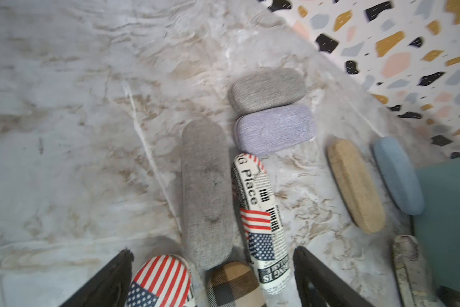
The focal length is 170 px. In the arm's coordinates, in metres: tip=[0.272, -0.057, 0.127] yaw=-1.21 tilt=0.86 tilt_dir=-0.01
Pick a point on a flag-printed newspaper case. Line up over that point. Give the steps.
Flag-printed newspaper case: pixel (256, 198)
Spot straight below the gripper: (173, 238)
Offset right in the image ≈ 0.090 m
Offset up in the image ≈ 0.041 m
Image right, in the arm's axes = (cos(yaw), sin(yaw)) = (cos(-1.21), sin(-1.21)) = (0.353, -0.936)
Image up, in the arm's axes = (-sin(yaw), cos(yaw)) = (0.936, 0.353)
Move = offset right · image right + offset up · image up = 0.090 · (0.353, -0.936) + 0.041 · (0.936, 0.353) = (0.070, -0.070) m
Goal = tip + move = (0.272, -0.057) + (0.070, -0.070) = (0.342, -0.127) m
Length of the move = √(0.070² + (-0.070)²) = 0.099 m
Already lined up (within 0.02 m)? 0.099 ≥ 0.02, so no
